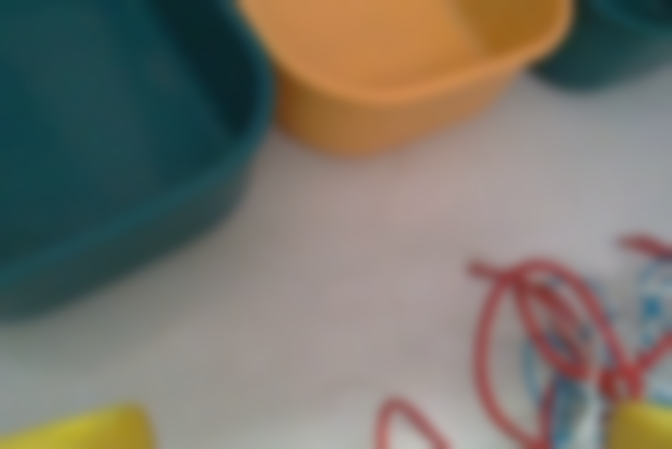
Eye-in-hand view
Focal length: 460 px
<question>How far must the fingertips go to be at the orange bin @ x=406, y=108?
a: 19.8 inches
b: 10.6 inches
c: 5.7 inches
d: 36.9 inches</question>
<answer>c</answer>
